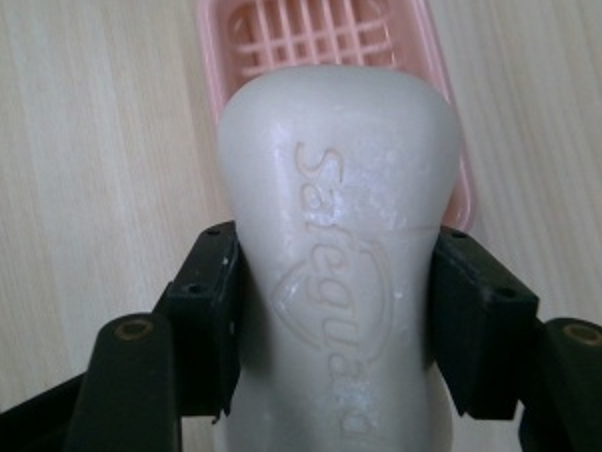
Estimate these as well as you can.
The distance from the pink slatted soap dish at 321,27 to point 307,71 is 114 mm.
The depth offset of point 189,125 relative to point 327,125 is 116 mm.
Seen from the camera, the pink slatted soap dish at 321,27 lies at a depth of 178 mm.
distance from point 65,277 to point 535,385 is roughly 178 mm
distance from point 327,125 to point 357,113 is roughly 5 mm
The range from the camera to point 65,277 is 181 mm.
